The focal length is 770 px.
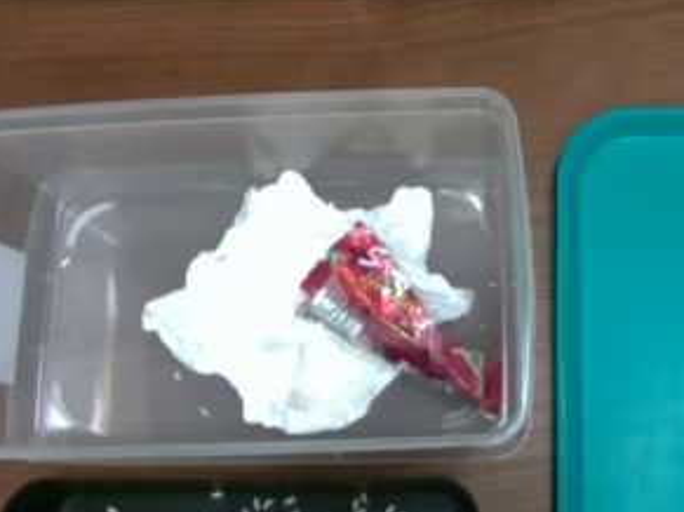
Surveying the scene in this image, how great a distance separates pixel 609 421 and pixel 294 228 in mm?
224

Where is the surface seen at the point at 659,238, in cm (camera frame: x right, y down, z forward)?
(19.9, -1.2, 45.7)

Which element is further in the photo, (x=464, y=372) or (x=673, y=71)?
(x=673, y=71)

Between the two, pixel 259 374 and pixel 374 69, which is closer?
pixel 259 374

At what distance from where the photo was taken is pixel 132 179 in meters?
0.522

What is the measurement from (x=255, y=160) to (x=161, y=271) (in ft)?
0.324

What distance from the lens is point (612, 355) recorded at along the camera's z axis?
44.3 cm

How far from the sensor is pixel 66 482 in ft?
1.609

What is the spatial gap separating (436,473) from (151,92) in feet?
1.066

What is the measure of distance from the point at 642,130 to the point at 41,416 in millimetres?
418

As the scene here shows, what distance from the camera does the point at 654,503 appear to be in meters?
0.415

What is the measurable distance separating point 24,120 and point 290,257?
159mm

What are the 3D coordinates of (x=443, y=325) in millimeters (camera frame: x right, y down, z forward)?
(63, 43, 465)

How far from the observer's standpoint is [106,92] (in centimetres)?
57.2

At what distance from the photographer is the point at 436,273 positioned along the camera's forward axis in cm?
47.5

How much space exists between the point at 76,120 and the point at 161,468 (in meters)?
0.208

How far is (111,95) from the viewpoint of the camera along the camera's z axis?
57.1 centimetres

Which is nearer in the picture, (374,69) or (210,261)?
(210,261)

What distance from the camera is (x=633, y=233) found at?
461 millimetres

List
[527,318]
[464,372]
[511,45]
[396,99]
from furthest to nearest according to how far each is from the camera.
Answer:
[511,45] > [464,372] > [396,99] > [527,318]

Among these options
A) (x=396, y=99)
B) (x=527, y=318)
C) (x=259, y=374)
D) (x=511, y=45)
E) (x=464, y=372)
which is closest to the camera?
(x=527, y=318)

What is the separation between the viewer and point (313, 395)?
0.459 meters

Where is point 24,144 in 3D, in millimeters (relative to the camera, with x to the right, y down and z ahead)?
(-175, -62, 474)
